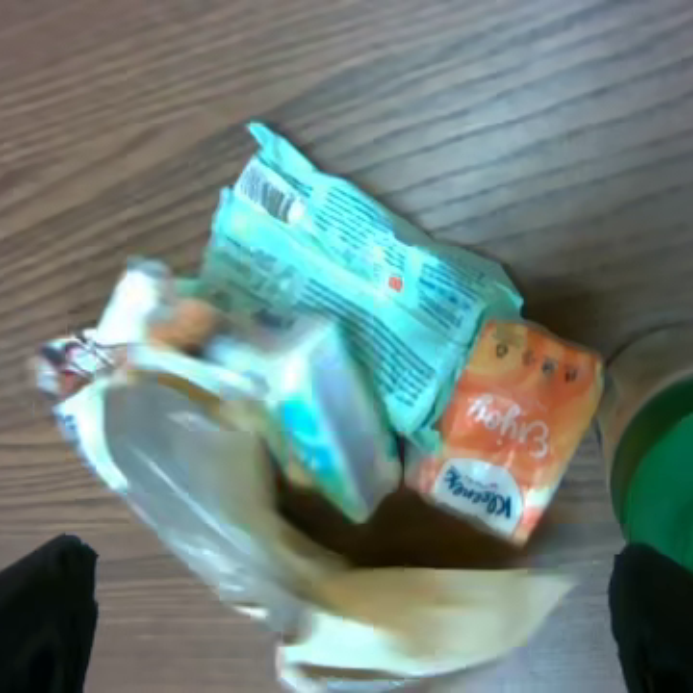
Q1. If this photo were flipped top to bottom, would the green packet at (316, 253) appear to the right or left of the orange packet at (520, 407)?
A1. left

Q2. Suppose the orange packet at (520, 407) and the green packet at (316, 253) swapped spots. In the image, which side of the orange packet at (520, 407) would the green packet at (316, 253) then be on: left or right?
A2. right

